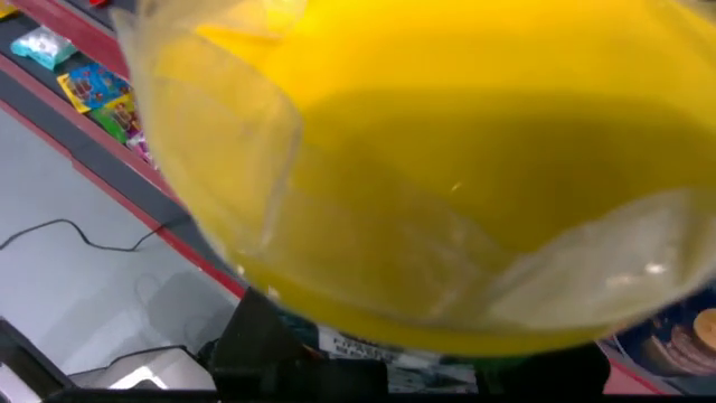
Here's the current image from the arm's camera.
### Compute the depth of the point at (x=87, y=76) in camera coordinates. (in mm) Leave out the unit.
853

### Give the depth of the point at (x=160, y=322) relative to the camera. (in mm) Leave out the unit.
1143

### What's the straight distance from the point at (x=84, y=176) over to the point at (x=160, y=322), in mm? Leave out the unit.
556

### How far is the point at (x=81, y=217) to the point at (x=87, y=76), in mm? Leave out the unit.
615

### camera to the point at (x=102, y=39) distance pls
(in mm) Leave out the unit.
404

